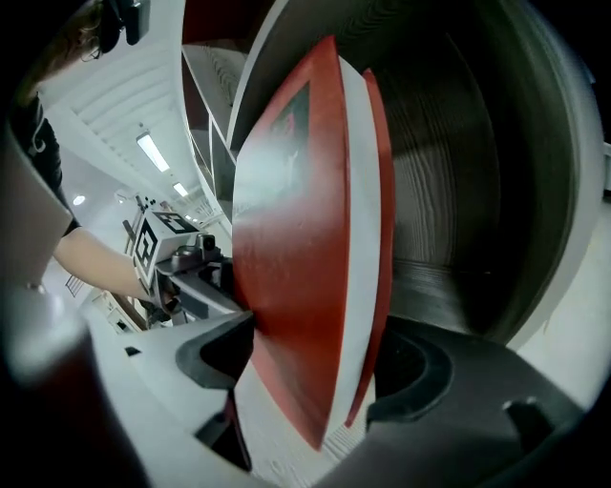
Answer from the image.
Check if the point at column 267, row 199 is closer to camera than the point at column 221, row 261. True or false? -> true
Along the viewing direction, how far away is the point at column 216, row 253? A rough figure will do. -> 19 centimetres
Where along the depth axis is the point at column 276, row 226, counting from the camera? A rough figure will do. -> 7 centimetres
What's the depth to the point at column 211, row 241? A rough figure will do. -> 18 centimetres
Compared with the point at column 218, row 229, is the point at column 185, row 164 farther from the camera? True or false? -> true
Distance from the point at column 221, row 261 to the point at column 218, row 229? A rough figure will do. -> 132 centimetres
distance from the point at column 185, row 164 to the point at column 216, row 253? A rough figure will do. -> 381 centimetres
